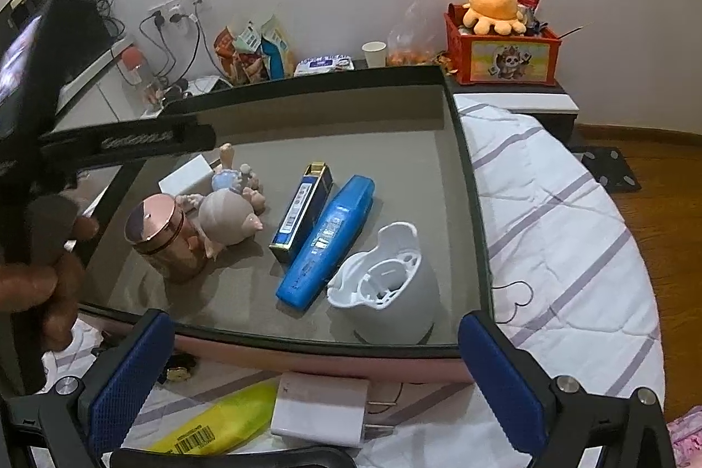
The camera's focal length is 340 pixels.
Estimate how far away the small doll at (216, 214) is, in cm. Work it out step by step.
Physical span ~ 4.0 cm
Endpoints: (198, 225), (246, 198)
Span in pixels = sqrt((246 - 198)**2 + (225 - 198)**2) = 55 px
Distance = focal length * physical span / span in pixels = 340 * 4.0 / 55 = 24.7 cm
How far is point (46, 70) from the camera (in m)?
0.10
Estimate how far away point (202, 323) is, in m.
0.21
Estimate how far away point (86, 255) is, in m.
0.23
